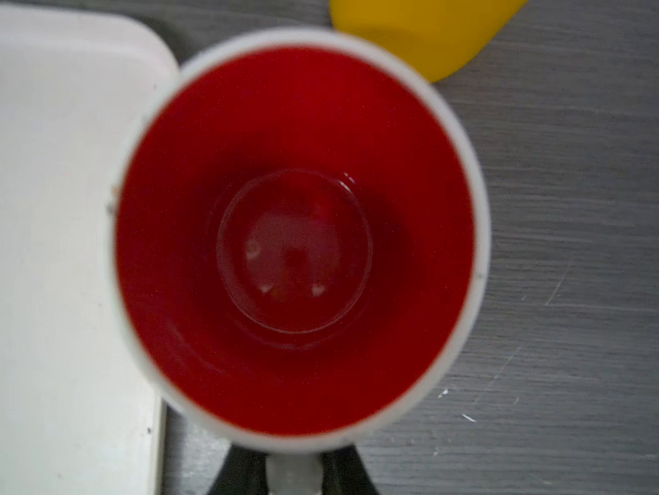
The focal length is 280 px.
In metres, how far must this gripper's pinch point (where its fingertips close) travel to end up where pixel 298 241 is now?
0.062

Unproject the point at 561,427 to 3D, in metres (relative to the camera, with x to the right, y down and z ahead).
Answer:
(0.119, 0.087, 0.153)

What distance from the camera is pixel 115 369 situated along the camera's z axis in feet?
0.407

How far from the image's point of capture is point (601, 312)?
0.158 meters

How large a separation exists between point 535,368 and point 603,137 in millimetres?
119

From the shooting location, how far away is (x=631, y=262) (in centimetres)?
16.1

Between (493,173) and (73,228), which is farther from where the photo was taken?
(493,173)

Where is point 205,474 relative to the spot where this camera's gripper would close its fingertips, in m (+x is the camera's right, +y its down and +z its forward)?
(-0.053, 0.052, 0.036)

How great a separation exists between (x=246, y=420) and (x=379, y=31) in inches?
5.26

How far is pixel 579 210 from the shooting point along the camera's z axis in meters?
0.158

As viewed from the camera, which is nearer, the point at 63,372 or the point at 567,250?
the point at 63,372

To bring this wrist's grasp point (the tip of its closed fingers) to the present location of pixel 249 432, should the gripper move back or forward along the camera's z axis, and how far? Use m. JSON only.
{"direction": "back", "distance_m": 0.037}

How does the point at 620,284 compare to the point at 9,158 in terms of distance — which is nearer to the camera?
the point at 9,158

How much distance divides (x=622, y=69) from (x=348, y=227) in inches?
6.79

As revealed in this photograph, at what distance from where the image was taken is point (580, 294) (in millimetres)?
157

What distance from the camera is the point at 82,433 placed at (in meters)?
0.121

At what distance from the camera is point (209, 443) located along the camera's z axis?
0.426ft

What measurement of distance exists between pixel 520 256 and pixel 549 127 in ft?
0.216

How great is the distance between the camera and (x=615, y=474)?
156mm

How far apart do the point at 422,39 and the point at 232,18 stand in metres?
0.096

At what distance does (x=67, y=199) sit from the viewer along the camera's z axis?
12.3 cm

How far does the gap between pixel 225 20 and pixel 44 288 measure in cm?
15.2

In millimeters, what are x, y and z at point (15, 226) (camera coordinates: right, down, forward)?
(-150, -9, 120)

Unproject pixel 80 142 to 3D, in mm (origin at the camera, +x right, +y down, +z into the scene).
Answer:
(-121, -47, 124)

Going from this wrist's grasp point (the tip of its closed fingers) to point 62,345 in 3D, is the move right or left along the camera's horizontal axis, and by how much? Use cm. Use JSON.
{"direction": "left", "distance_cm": 12.0}
